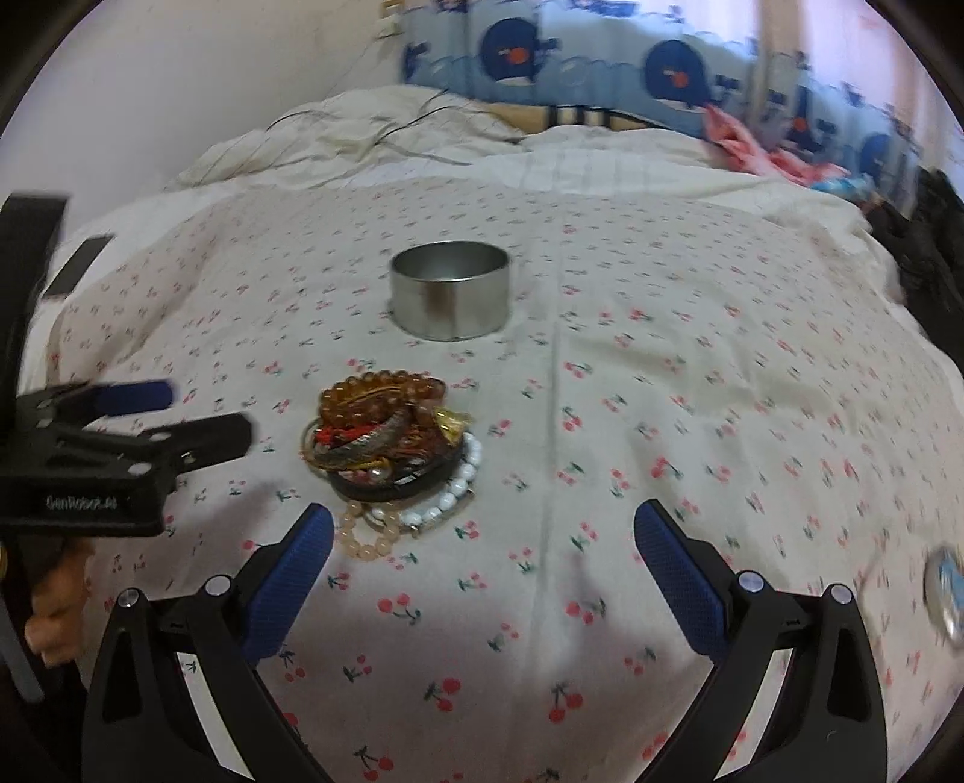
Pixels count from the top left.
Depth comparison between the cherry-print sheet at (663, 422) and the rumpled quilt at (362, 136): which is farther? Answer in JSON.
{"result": "rumpled quilt"}

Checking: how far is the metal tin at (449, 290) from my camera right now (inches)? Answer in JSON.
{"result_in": 9.8}

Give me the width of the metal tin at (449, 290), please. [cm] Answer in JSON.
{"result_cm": 9.0}

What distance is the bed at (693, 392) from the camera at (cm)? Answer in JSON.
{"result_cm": 22.5}

